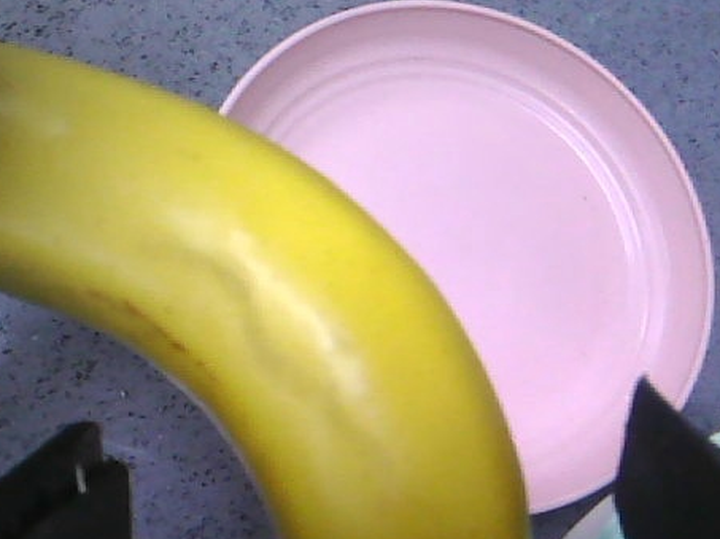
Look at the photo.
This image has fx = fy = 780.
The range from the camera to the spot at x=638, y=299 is 311 millimeters.
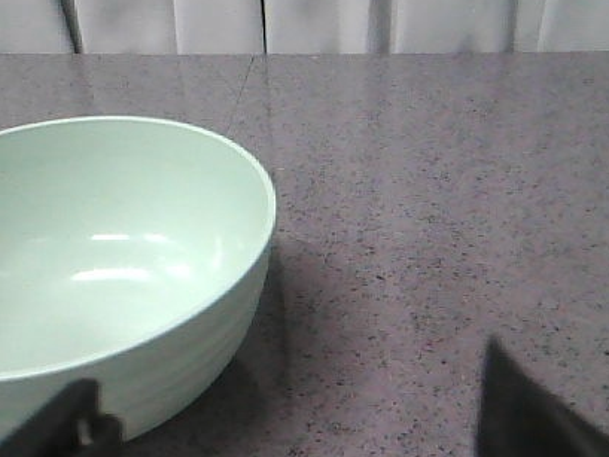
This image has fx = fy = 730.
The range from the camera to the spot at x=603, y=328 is 392 millimeters.
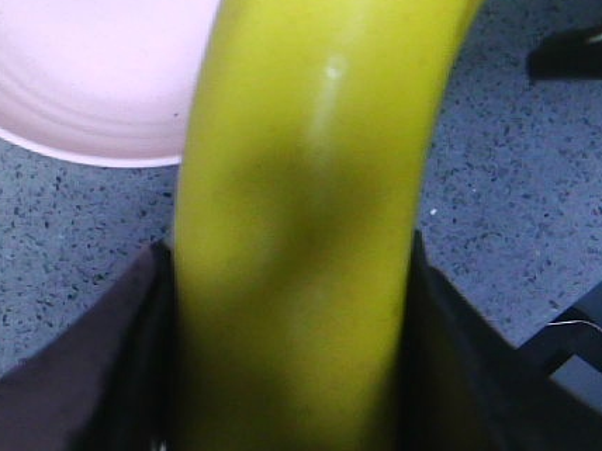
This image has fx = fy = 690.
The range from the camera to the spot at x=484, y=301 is 264 millimeters.
